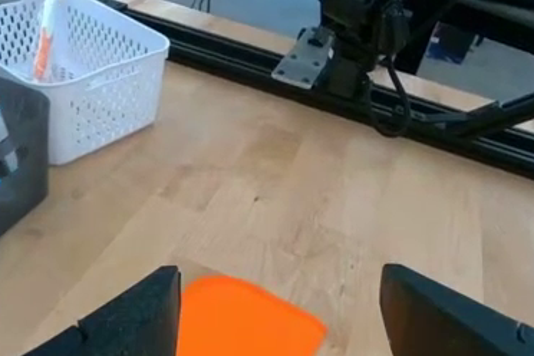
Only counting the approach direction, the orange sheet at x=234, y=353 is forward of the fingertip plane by 147mm.
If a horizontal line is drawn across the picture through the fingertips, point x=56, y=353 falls below it.
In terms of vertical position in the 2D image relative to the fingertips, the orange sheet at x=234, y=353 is further down.
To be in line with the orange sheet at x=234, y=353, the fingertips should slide 11mm to the left.
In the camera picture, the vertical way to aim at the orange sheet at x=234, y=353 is down.
